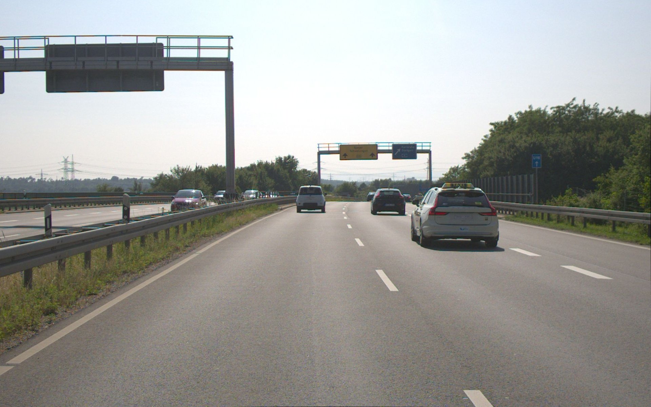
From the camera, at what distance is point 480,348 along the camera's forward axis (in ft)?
36.0

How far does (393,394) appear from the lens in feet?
27.8

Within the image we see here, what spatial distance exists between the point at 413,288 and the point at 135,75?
3629 centimetres

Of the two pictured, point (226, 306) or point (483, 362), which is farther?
point (226, 306)

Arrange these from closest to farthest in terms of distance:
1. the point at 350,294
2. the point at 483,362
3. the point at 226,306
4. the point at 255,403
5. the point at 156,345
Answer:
1. the point at 255,403
2. the point at 483,362
3. the point at 156,345
4. the point at 226,306
5. the point at 350,294

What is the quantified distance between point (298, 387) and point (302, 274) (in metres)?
10.8

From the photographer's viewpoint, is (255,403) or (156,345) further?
(156,345)

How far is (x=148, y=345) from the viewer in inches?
434

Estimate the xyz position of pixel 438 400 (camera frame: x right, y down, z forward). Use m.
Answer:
(0.84, 1.45, 8.45)

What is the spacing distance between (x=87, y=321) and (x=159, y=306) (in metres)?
1.74

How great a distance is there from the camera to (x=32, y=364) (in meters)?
9.81

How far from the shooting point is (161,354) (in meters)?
10.4

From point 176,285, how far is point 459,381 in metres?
8.79

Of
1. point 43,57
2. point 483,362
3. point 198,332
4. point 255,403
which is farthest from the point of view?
point 43,57

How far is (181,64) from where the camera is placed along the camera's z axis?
50.8 metres

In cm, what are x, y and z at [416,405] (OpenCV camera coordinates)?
(65, 143, 810)

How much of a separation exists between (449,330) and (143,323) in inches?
132

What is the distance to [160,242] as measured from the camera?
2446cm

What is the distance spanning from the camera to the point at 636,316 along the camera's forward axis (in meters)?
14.0

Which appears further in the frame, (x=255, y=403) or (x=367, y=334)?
(x=367, y=334)

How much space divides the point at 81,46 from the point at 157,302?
38.7 metres

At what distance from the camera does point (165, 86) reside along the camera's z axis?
169 ft

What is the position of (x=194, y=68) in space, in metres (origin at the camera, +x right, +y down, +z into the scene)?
(-5.63, -5.67, 50.84)
